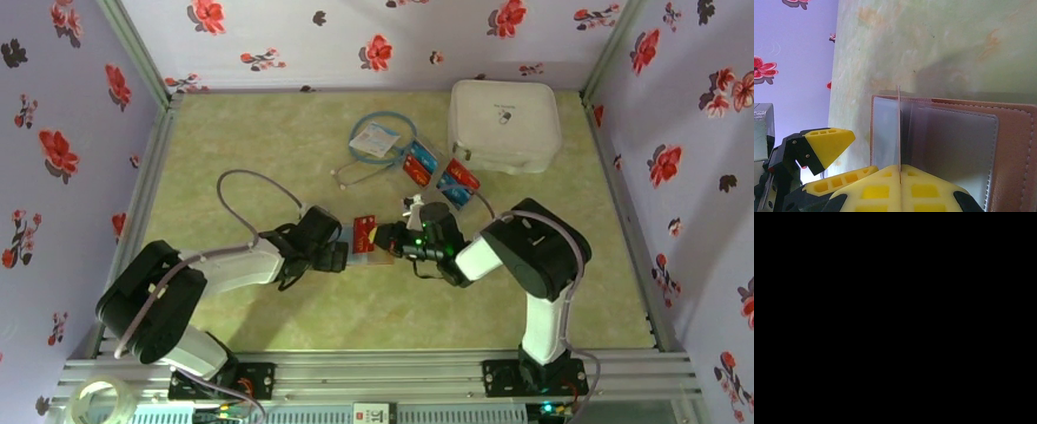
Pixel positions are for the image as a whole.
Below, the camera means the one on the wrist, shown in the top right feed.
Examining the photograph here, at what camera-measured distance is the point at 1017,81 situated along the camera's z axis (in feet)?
0.236

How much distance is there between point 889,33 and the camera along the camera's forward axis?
18.9 cm

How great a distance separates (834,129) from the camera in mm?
248

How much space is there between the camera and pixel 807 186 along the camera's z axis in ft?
0.436

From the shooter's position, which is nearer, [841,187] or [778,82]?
[841,187]

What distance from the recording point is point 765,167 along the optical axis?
0.578 feet

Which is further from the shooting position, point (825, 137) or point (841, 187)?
point (825, 137)

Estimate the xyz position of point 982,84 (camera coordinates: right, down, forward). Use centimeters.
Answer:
(4.3, -1.1, 8.6)

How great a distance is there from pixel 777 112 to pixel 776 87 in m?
0.079

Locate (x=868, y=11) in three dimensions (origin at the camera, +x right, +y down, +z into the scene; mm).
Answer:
(-43, -144, 260)

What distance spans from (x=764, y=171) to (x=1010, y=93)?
22.2 cm

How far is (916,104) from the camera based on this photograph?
0.132 m

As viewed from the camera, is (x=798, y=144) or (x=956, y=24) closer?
(x=956, y=24)

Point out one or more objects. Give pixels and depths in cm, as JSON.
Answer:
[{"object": "open card holder", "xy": [1015, 146], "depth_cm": 7.0}]

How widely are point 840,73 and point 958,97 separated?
1.276 ft

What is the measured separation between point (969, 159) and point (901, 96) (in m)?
0.083

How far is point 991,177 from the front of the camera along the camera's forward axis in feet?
0.255

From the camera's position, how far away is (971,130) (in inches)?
3.51
